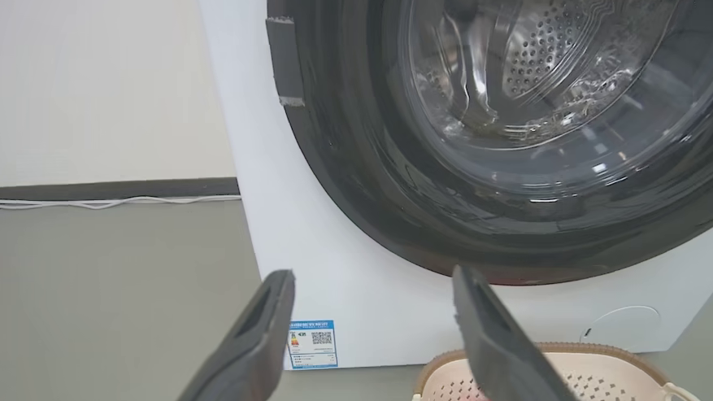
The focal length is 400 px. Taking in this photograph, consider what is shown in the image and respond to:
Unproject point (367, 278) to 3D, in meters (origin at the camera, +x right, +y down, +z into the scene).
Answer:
(0.012, 0.094, 0.472)

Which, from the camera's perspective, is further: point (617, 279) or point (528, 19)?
point (617, 279)

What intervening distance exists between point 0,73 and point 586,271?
121.6 cm

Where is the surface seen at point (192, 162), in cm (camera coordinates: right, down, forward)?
(-42.8, -9.9, 106.2)

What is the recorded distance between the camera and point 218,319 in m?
0.71

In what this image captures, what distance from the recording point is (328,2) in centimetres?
28.1

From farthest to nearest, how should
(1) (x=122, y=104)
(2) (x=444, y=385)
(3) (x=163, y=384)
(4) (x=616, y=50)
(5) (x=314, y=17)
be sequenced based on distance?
(1) (x=122, y=104) > (3) (x=163, y=384) > (2) (x=444, y=385) > (4) (x=616, y=50) > (5) (x=314, y=17)

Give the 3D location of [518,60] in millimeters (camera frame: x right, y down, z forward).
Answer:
(149, -130, 364)

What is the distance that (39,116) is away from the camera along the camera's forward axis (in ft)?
3.19

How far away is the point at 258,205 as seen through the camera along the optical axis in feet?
1.35

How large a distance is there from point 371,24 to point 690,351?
0.70 m

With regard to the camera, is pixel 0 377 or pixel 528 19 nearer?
pixel 528 19

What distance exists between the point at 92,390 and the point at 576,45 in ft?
2.62

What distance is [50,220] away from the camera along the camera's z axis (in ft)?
3.33

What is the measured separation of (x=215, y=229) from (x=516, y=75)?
76.5cm

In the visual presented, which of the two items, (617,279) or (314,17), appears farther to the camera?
(617,279)

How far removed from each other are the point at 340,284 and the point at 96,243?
728 mm

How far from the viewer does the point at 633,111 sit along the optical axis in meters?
0.38

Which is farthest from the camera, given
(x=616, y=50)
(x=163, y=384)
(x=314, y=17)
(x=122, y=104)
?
(x=122, y=104)

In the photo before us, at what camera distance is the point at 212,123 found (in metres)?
0.99

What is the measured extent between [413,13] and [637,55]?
0.730 ft

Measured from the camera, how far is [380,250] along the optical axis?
0.45m

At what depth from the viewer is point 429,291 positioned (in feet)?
1.59
